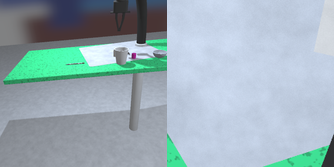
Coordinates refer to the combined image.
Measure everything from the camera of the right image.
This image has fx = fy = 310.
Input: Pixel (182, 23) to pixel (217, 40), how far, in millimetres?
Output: 38
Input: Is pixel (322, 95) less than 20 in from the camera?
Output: Yes.
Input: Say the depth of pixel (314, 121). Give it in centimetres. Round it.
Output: 33
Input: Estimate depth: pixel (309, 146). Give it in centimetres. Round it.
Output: 34
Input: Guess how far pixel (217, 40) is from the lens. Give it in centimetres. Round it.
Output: 33
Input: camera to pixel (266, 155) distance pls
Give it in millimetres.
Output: 361
